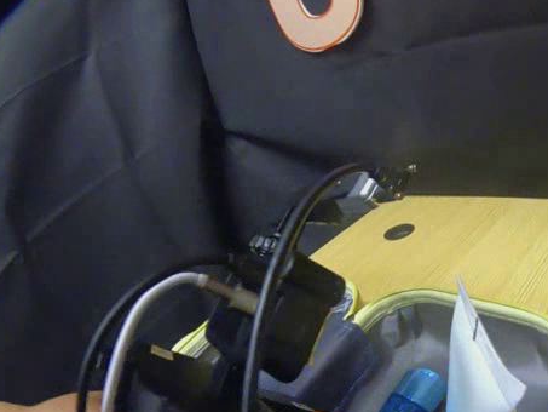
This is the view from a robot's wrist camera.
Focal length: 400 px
(1) How far is the point at (x=531, y=184) from me, looking through this camera, in centimeters?
Solution: 48.3 centimetres
(2) At what distance from the camera does the point at (x=334, y=5) appear, in centimeters?
Solution: 58.2 centimetres
(3) Work out how far the point at (x=437, y=19) is from the camera's viewpoint. Answer in centimeters.
Solution: 45.4 centimetres
(4) distance camera the point at (x=509, y=28)
Answer in centimeters.
Solution: 37.8 centimetres
(5) If I'm looking through this camera, how far away is the point at (x=382, y=287), in centimeters?
Solution: 50.3 centimetres
(6) Which would the camera see as farther away: the point at (x=434, y=74) or the point at (x=207, y=301)?
Solution: the point at (x=207, y=301)
(7) What's the length of the vector from the point at (x=207, y=301) to the point at (x=334, y=5), in centimeters?
Solution: 69.7 centimetres
(8) How far off is the point at (x=434, y=74) from the point at (x=437, y=19), in centimeters?
Solution: 9.7 centimetres
